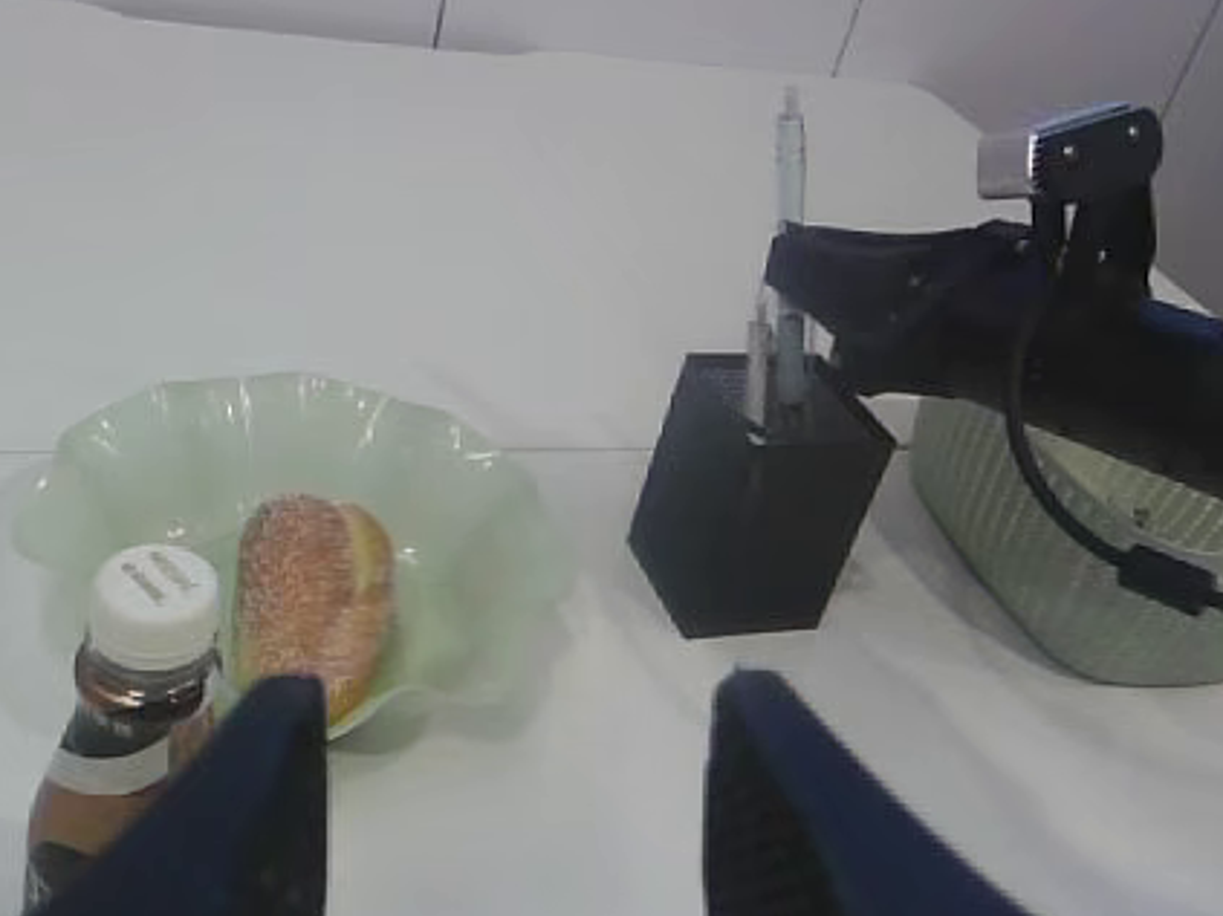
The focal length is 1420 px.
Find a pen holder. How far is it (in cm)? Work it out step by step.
Position in the image: (744, 518)
Endpoints: (652, 465), (855, 533)
Size in the image = √((855 - 652)² + (533 - 465)²) = 214 px
Actual size ≈ 9.5 cm
Depth = focal length × actual size / size in the image = 1420 × 9.5 / 214 = 63.0 cm
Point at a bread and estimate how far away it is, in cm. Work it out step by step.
Position in the image: (313, 590)
Endpoints: (238, 609), (391, 609)
Size in the image = 391 - 238 = 153 px
Actual size ≈ 5.8 cm
Depth = focal length × actual size / size in the image = 1420 × 5.8 / 153 = 53.8 cm
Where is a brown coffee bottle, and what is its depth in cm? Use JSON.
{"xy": [148, 663], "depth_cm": 35.8}
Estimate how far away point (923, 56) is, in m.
1.392
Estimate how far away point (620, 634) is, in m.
0.634
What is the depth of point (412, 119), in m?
1.091
